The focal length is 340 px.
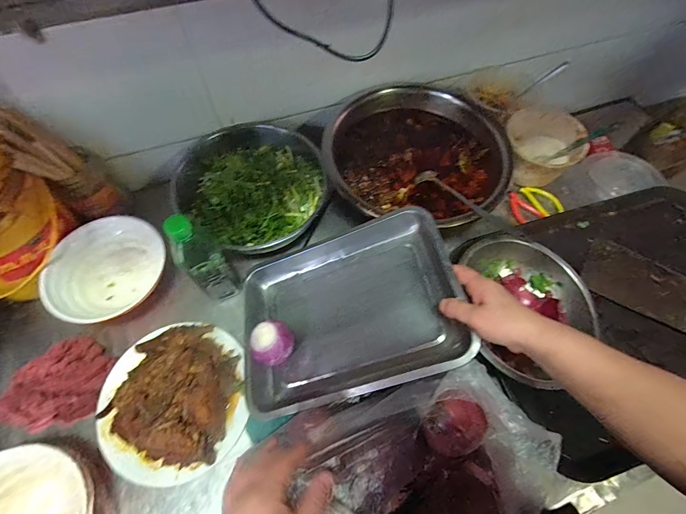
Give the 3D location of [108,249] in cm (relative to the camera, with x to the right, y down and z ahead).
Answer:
(-41.8, -1.3, 60.0)

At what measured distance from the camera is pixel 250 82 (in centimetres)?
64.7

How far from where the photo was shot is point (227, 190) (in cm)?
63.0

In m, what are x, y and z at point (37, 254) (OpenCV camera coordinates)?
(-0.477, -0.004, 0.526)

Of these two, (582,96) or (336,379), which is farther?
(582,96)

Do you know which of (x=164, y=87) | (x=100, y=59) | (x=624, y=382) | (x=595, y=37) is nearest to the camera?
(x=624, y=382)

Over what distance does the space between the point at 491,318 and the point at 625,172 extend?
99.8 centimetres

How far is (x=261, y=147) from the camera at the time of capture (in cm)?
69.5

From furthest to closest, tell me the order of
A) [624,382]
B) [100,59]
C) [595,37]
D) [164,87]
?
[595,37], [164,87], [100,59], [624,382]

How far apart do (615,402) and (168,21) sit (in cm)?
80.4

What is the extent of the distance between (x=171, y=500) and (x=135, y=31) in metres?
0.726

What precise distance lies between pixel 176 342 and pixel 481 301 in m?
0.450

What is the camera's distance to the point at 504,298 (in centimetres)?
40.1

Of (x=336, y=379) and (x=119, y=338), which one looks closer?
(x=336, y=379)

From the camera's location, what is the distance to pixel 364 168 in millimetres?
654

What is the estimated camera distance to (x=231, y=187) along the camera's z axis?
0.630m

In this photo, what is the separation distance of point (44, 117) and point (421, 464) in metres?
0.758

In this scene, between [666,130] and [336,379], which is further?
[666,130]

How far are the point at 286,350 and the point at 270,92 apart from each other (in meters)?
0.494

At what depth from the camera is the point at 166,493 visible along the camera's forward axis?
1.563ft

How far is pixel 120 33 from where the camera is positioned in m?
0.544

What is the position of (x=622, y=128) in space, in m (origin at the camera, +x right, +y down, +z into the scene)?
(0.922, -0.426, 1.109)

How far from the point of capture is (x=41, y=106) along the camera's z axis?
20.81 inches
